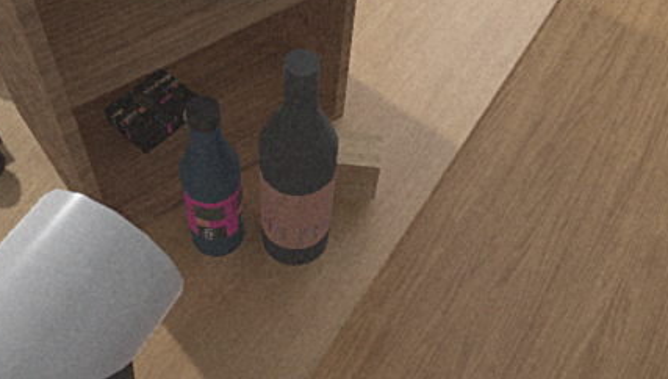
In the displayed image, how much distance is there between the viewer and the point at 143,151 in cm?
92.8

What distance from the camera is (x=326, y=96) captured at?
0.972m

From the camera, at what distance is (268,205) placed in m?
0.794

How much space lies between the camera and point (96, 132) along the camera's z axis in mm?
942

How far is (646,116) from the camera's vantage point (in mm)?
2233

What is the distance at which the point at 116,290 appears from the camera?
35.7 centimetres

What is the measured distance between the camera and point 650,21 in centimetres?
244.2

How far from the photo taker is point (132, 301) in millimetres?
363

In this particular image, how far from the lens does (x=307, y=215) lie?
78.8cm

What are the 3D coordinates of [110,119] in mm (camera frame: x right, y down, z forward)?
(-265, -83, 935)
